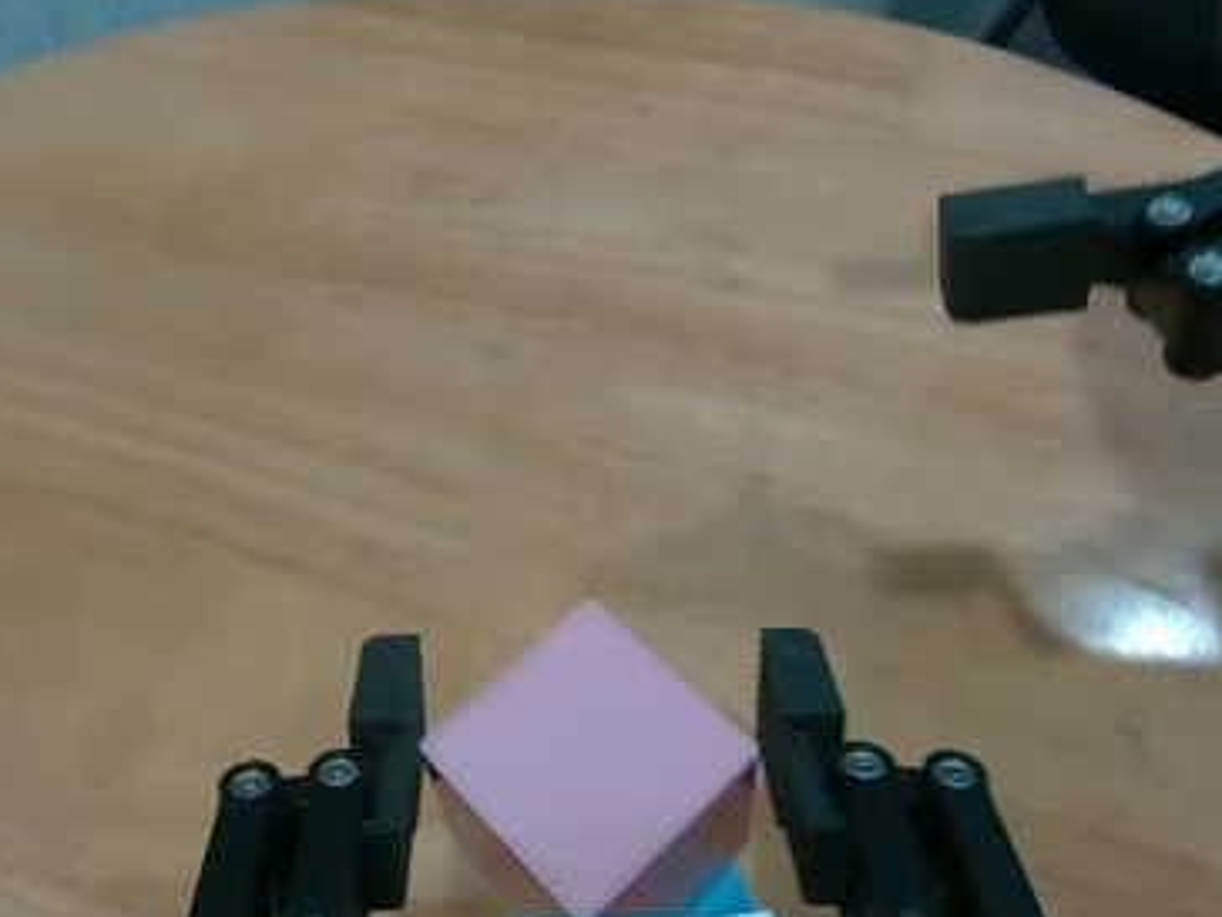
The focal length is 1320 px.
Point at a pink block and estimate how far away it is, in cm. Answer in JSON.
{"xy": [585, 757], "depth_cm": 15.2}
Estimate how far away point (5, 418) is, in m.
0.33
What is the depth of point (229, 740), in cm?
26.4
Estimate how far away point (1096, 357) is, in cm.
30.6
